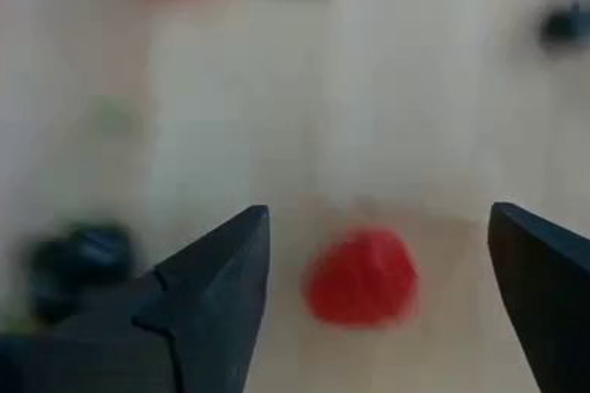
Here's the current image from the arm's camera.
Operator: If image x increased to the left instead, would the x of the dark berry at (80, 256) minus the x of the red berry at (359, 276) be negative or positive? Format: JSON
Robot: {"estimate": "positive"}
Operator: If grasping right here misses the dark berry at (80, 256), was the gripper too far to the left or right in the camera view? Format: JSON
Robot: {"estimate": "right"}
